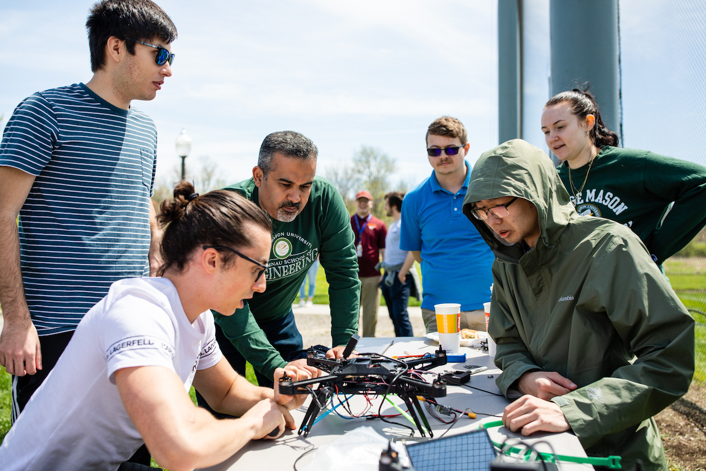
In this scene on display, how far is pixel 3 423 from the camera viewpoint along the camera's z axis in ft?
11.9

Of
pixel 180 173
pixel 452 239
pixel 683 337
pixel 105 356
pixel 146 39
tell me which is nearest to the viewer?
pixel 105 356

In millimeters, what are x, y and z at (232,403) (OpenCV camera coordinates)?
(-443, 616, 1710)

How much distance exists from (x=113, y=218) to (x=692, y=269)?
5.49 m

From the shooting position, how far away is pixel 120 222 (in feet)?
7.27

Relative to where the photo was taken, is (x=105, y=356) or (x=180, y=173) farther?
(x=180, y=173)

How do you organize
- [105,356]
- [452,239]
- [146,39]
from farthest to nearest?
[452,239] → [146,39] → [105,356]

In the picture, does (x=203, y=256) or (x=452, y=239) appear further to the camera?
(x=452, y=239)

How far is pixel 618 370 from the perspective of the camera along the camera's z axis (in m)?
1.51

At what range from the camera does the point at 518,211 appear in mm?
1873

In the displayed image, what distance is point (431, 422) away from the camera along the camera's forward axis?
60.7 inches

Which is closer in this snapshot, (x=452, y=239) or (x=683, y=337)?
(x=683, y=337)

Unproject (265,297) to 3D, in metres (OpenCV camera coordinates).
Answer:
(-0.53, 0.37, 2.81)

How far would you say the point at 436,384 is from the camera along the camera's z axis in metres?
1.46

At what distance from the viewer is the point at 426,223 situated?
378 centimetres

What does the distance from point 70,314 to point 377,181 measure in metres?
35.3

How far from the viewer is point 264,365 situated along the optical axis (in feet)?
6.68

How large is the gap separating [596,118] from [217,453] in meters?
2.93

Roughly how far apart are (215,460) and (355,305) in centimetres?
154

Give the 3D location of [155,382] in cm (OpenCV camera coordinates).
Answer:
(-47, 35, 111)

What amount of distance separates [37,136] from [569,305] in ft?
7.39

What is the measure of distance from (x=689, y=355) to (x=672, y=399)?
0.14m

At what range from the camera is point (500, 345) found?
6.57 ft
